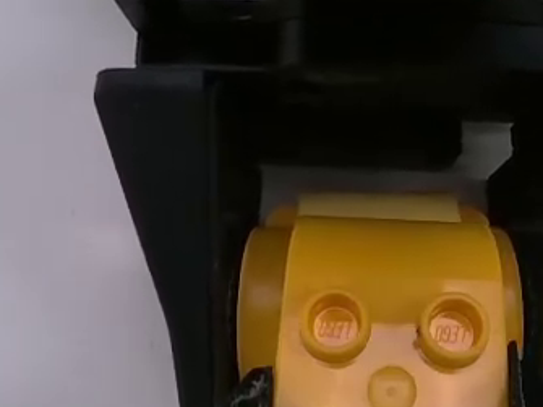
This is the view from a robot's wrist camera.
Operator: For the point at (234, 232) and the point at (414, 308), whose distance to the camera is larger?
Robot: the point at (234, 232)
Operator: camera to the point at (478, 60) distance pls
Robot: 0.101 m
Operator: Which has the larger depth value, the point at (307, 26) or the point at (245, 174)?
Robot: the point at (245, 174)
